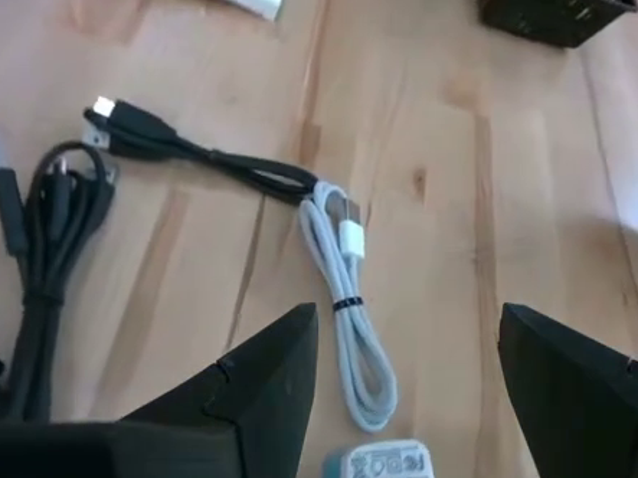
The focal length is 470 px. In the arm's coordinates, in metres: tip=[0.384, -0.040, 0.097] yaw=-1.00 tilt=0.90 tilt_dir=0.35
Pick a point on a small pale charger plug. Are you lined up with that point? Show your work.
Small pale charger plug: pixel (379, 474)
Where the gripper would land if lowered straight down: (330, 411)
Offset right in the picture ≈ 0.013 m
Offset up in the picture ≈ -0.026 m
Picture right, in the arm's axes = (cos(yaw), sin(yaw)) = (cos(-1.00), sin(-1.00)) = (0.540, -0.841)
Picture up, in the arm's axes = (-sin(yaw), cos(yaw)) = (0.841, 0.540)
Move = offset right × picture right + offset up × picture up = 0.013 × (0.540, -0.841) + (-0.026) × (0.841, 0.540) = (-0.015, -0.025) m
Goal = tip + move = (0.384, -0.040) + (-0.015, -0.025) = (0.369, -0.065) m
Length of the move = √((-0.015)² + (-0.025)²) = 0.029 m
Lined up (within 0.02 m)? 0.029 ≥ 0.02, so no
